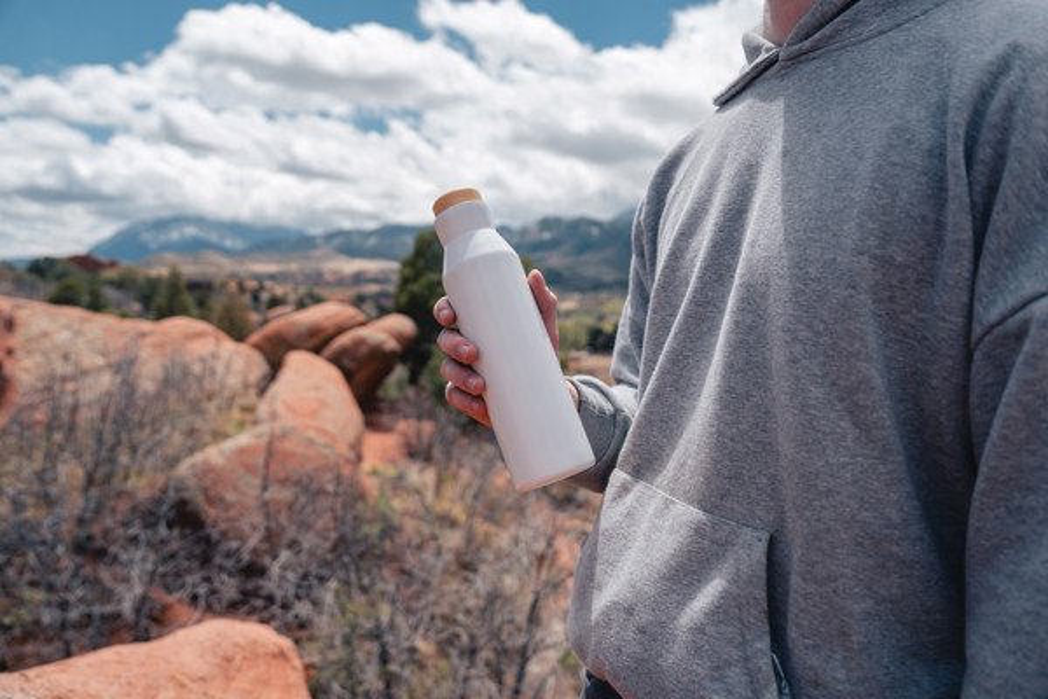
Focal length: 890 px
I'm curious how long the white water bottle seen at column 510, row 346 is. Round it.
23 cm.
